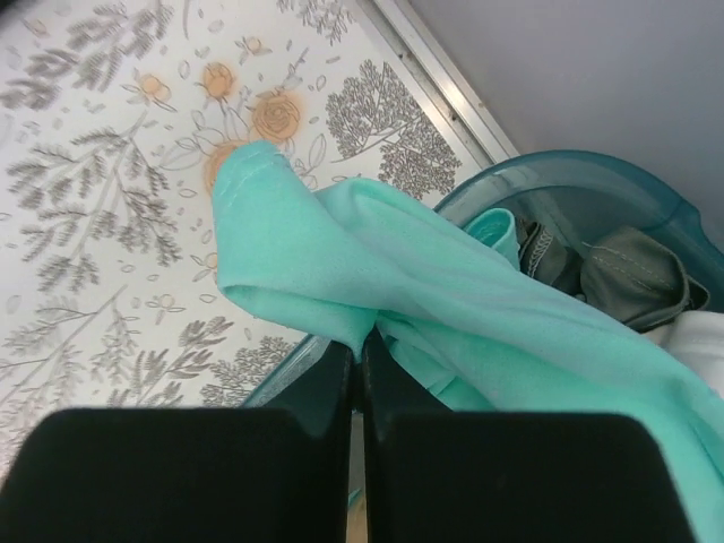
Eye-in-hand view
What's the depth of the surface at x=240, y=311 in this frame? 26.4 centimeters
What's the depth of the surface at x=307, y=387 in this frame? 9.1 centimeters
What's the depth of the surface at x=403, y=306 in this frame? 12.3 centimeters
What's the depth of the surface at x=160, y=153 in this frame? 25.6 centimeters
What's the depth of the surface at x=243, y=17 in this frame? 25.4 centimeters
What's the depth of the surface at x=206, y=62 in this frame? 25.4 centimeters
